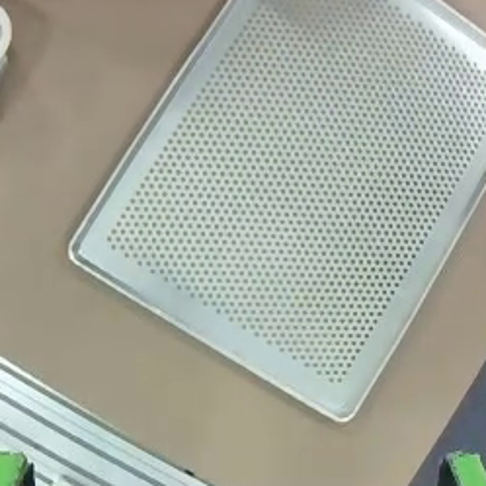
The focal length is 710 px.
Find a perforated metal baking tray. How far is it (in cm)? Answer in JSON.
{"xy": [289, 202], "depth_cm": 64.8}
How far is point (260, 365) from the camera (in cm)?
64.8
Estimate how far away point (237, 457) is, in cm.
65.1
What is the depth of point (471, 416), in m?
1.640
